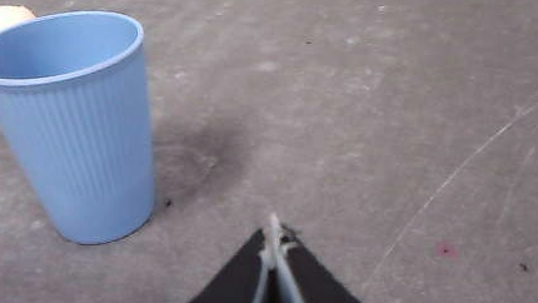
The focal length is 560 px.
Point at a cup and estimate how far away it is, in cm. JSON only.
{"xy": [61, 79], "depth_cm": 24.6}
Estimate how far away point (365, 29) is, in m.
0.53
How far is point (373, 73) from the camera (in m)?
0.45
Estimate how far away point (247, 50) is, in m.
0.50
